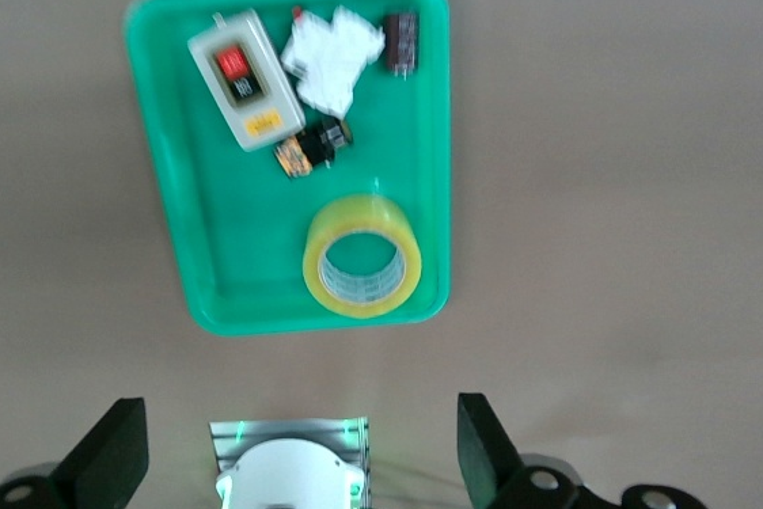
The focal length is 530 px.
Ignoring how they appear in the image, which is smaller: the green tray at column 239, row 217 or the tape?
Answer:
tape
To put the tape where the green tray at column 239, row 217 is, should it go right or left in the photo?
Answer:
left
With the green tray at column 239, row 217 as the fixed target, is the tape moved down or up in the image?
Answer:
up
